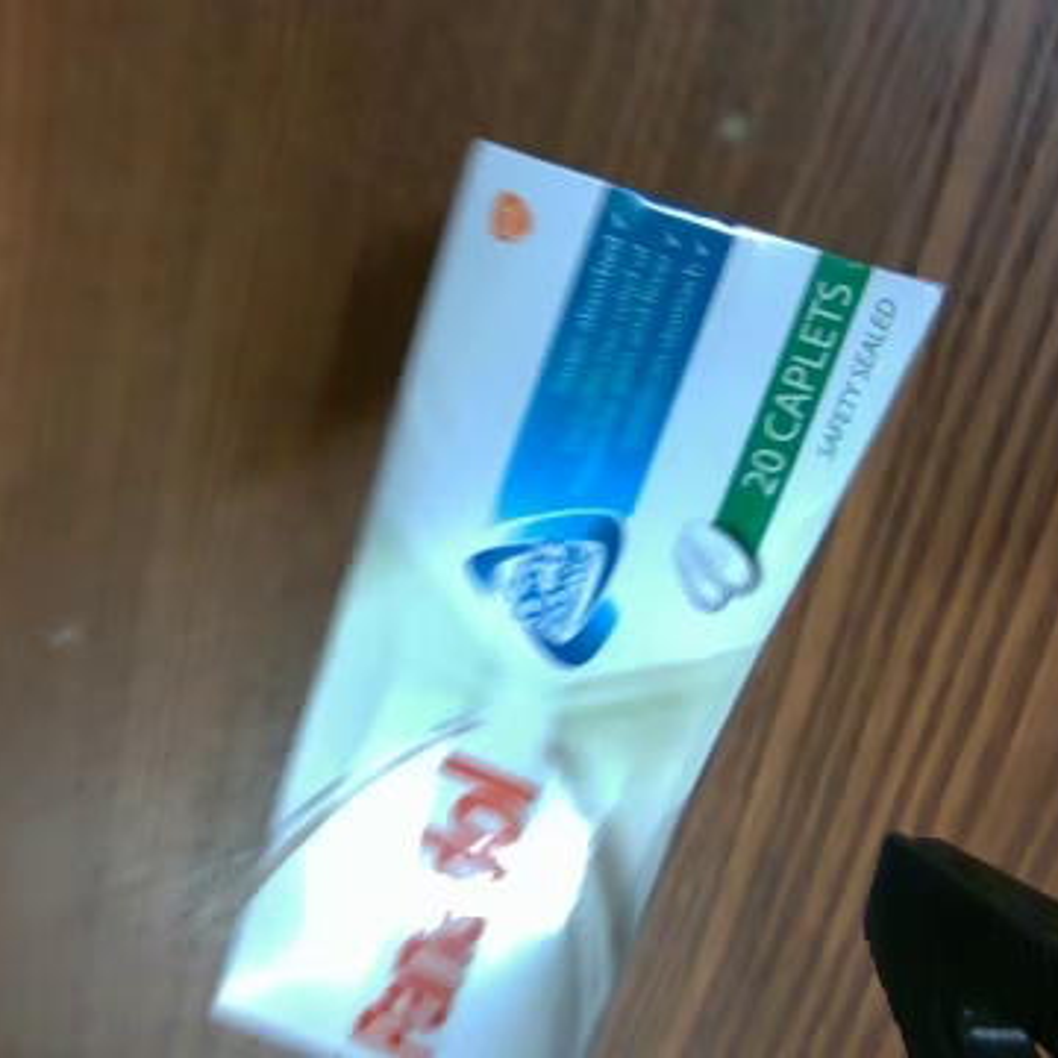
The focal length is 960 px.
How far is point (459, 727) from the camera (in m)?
0.11
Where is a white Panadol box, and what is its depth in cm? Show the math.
Pixel: (659, 362)
Edge pixels: (349, 582), (730, 703)
Size in pixels = √((730 - 349)² + (703 - 582)²) = 400 px
Physical size ≈ 4.6 cm
Distance = focal length · physical size / size in pixels = 960 · 4.6 / 400 = 11.0 cm
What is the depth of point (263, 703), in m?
0.15
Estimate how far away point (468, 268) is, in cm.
10.3
